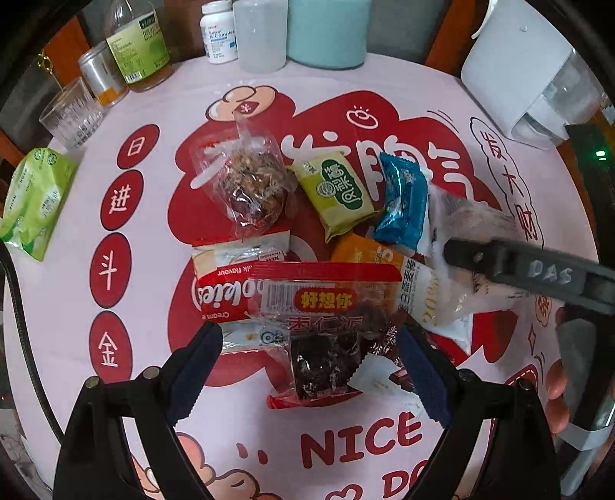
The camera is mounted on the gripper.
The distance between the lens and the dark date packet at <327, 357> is one hundred eighteen millimetres.
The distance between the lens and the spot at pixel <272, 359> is one hundred thirty-nine millimetres.
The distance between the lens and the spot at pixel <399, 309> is one hundred twenty-seven millimetres.
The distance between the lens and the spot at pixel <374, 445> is one hundred twenty-five millimetres.
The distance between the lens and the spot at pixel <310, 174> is one hundred sixty millimetres.
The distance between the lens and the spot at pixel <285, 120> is one hundred ninety-three millimetres.
